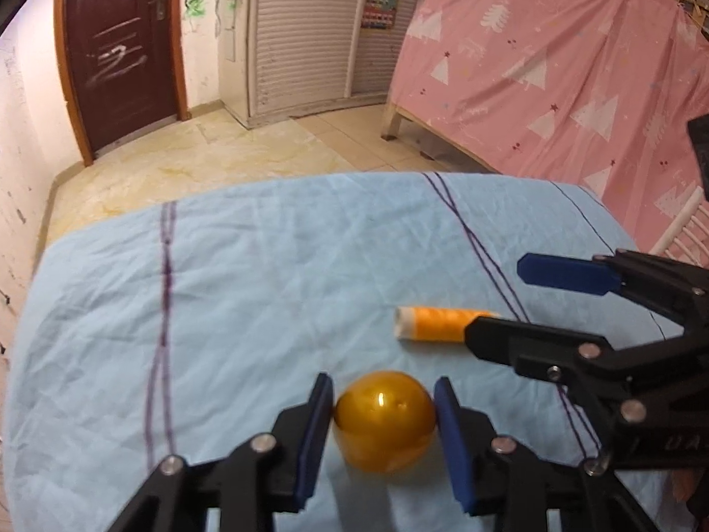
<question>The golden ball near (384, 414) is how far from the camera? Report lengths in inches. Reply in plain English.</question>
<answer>The estimated depth of the golden ball near (384, 414) from the camera is 3.9 inches.</answer>
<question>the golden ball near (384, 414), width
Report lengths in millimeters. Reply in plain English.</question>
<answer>From the image, the width of the golden ball near (384, 414) is estimated at 35 millimeters.</answer>
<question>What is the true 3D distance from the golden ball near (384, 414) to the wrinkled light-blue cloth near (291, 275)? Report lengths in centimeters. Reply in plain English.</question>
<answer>The 3D distance between the golden ball near (384, 414) and the wrinkled light-blue cloth near (291, 275) comes to 10.0 centimeters.</answer>
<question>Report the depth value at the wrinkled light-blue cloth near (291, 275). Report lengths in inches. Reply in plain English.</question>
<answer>The camera is separated from the wrinkled light-blue cloth near (291, 275) by 6.6 inches.</answer>
